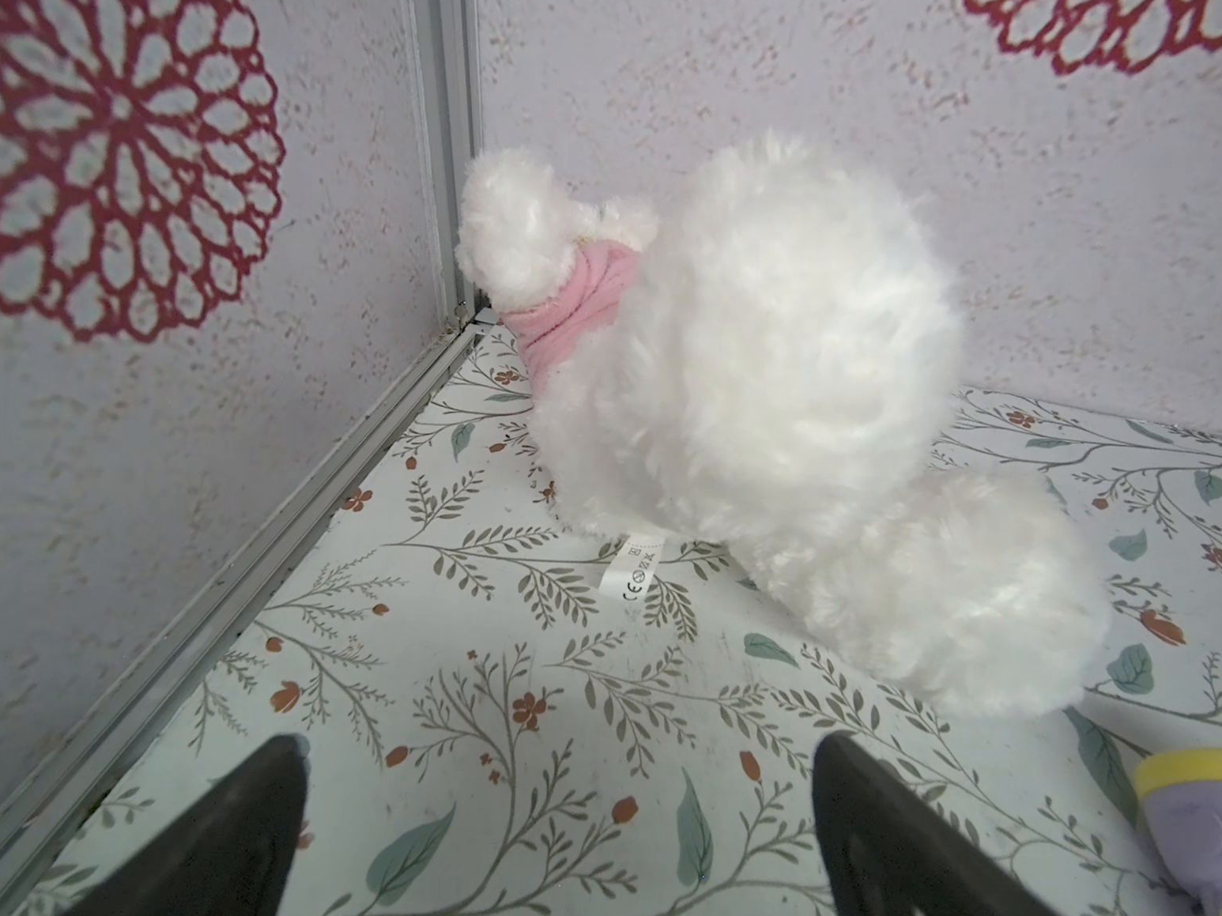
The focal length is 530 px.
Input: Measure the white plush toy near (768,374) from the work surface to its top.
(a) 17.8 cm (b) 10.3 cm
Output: (a)
